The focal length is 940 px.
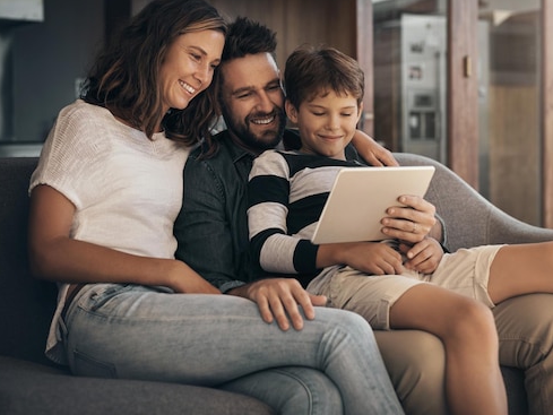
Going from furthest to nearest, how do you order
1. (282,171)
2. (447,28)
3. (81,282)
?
(447,28) → (282,171) → (81,282)

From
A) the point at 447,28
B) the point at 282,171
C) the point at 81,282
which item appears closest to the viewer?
the point at 81,282

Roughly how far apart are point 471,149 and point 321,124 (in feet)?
8.97

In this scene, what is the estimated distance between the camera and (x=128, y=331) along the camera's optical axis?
166 centimetres

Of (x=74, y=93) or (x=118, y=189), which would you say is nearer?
(x=118, y=189)

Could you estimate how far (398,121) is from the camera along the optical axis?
15.2 ft

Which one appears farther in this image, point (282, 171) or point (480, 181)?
point (480, 181)

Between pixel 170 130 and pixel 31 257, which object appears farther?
pixel 170 130

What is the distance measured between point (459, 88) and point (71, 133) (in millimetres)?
3140

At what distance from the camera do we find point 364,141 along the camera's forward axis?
7.82ft

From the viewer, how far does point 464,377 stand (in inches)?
65.7

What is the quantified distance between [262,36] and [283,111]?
0.19m

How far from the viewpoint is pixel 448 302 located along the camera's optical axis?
1.76 m

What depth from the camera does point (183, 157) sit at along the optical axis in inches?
84.3

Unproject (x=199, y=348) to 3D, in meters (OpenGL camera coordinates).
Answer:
(-0.13, -0.25, -1.63)

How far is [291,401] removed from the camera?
1579 millimetres

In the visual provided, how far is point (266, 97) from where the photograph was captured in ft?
7.47

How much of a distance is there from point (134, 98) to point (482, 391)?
37.4 inches

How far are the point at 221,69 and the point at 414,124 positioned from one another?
2515mm

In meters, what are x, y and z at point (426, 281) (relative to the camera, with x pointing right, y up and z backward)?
(0.33, -0.16, -2.02)

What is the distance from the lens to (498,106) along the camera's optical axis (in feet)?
16.0

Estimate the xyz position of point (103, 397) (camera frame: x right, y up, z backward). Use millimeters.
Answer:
(-280, -307, -1512)

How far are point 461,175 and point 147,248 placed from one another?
3.08 m
